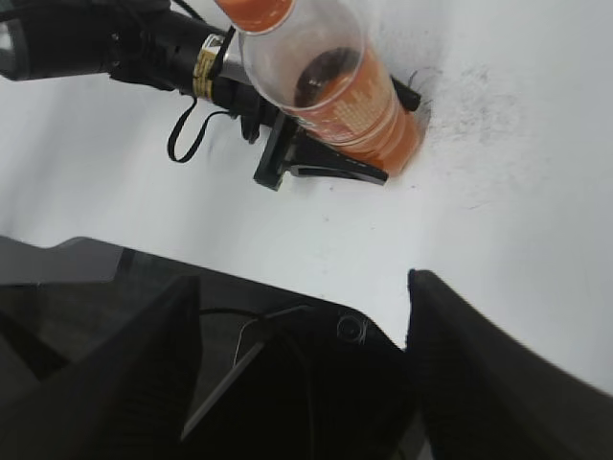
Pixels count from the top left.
point column 142, row 441 camera depth = 79 millimeters
range to point column 412, row 138 = 353 millimeters
farther from lens, point column 141, row 171 or point column 555, row 362 = point column 141, row 171
point column 239, row 218 / point column 412, row 138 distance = 171 millimeters
